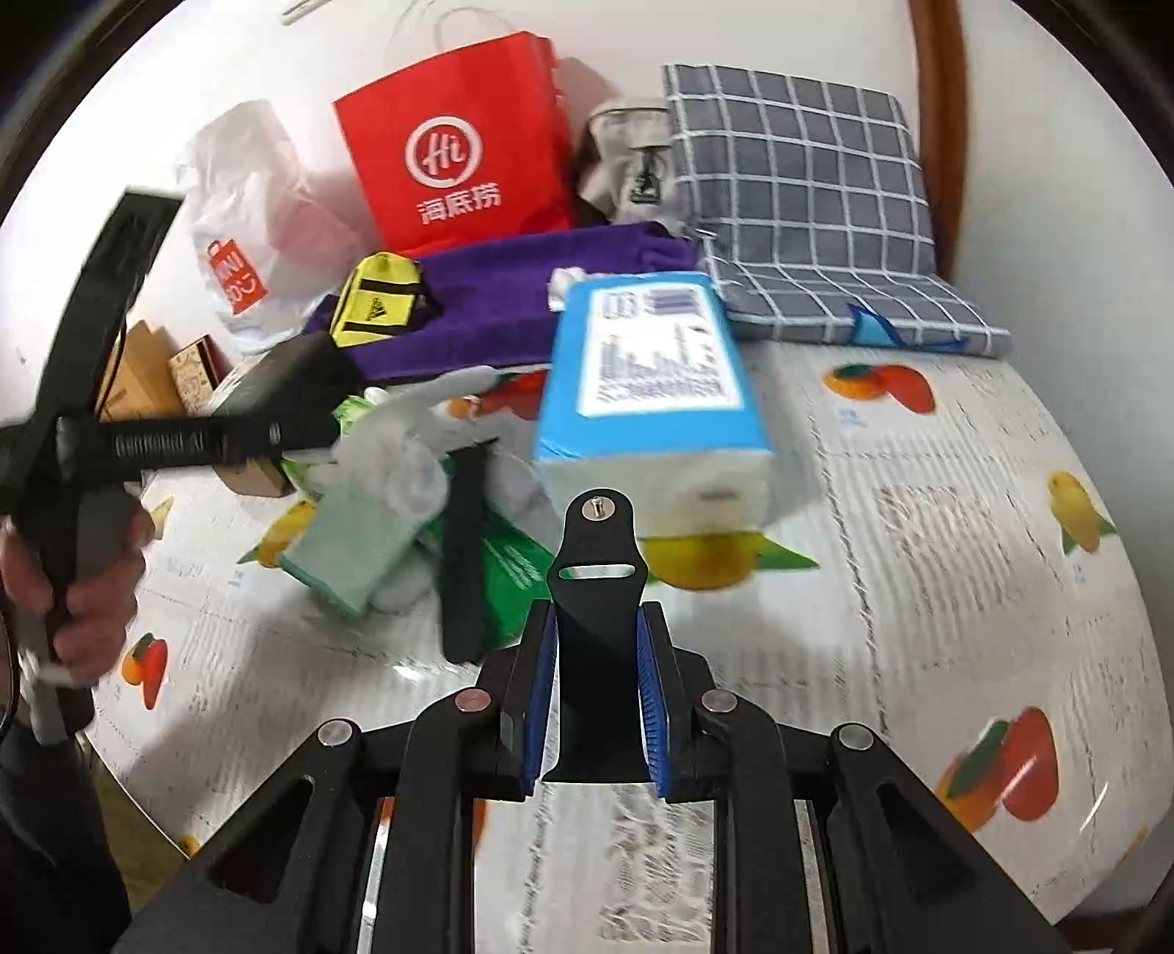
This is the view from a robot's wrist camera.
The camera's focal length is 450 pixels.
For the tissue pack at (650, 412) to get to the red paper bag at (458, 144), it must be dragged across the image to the left.
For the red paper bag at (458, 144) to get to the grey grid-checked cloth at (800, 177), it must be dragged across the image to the right.
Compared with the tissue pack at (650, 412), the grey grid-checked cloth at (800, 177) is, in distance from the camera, farther.
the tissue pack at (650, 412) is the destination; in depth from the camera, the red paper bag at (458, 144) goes closer
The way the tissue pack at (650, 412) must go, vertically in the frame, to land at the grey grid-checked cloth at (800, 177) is up.
